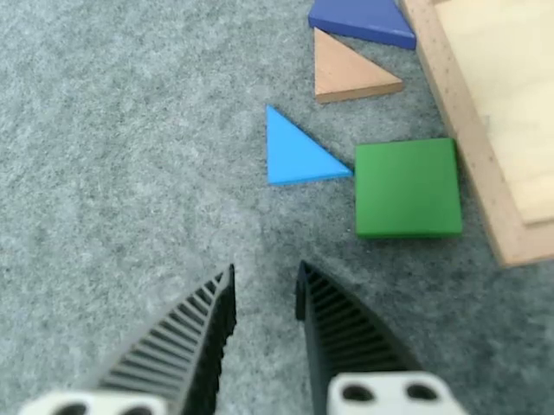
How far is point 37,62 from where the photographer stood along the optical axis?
195 millimetres

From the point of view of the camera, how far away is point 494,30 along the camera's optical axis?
0.139 meters

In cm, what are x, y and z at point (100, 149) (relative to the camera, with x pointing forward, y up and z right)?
(17.2, 2.6, -7.7)

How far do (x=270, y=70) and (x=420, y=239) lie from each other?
0.088 meters

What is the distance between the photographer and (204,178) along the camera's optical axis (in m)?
0.155

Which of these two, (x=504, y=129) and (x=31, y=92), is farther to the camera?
(x=31, y=92)

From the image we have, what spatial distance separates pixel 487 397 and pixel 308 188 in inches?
3.34

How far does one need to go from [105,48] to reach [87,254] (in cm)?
9.7

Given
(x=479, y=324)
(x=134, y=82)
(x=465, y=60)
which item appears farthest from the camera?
(x=134, y=82)

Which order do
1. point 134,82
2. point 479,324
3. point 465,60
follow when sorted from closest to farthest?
point 479,324, point 465,60, point 134,82

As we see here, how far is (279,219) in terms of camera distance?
0.471 feet

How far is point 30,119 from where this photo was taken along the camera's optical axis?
0.614ft

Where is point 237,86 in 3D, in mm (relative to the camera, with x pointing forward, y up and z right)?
(161, 50, -16)

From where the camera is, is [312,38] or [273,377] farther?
[312,38]

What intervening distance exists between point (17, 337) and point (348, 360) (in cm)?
14.5

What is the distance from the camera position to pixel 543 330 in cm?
11.4

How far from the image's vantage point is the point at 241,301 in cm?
14.0

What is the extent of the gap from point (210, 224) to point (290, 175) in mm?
36

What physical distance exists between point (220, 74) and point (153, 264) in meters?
0.083

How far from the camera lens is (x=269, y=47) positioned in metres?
0.162

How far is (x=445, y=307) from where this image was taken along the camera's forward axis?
0.401 ft

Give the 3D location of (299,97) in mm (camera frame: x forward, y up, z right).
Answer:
(153, 43, 10)

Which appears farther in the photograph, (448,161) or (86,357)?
(86,357)
